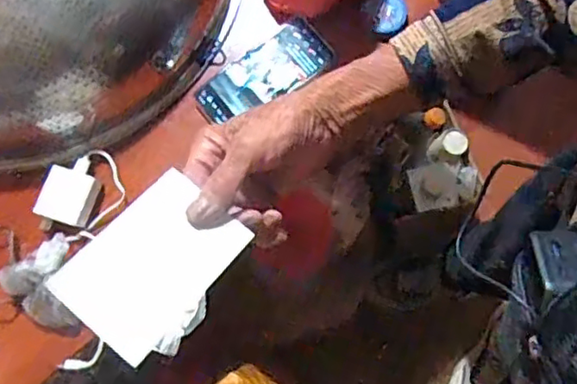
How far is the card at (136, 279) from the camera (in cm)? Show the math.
Edge pixels: (238, 220), (115, 353)
True size ~ 10.9 cm
Size in the image = sqrt((238 - 115)**2 + (353 - 220)**2) = 181 px
Focal length ~ 610 px
Distance = focal length * true size / size in the image = 610 * 10.9 / 181 = 36.7 cm
